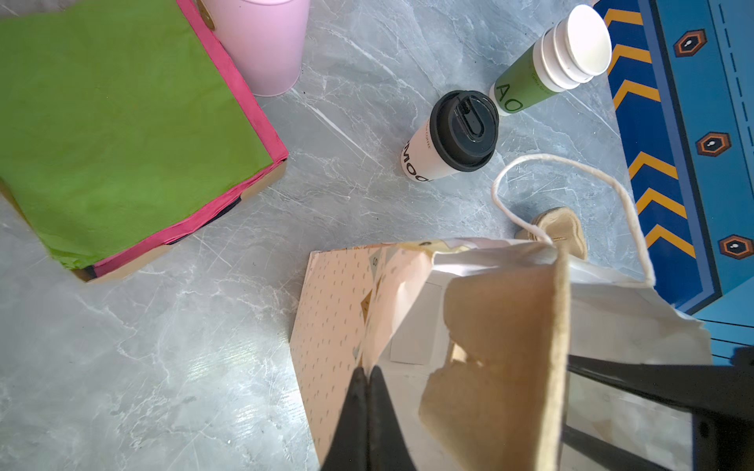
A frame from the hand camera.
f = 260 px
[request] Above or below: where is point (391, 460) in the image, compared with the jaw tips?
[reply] below
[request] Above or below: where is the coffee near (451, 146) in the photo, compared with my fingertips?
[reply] above
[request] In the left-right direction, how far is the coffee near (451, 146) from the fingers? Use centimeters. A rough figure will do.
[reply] 10 centimeters to the right
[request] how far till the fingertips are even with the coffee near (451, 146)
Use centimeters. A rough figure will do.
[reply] 24 centimeters
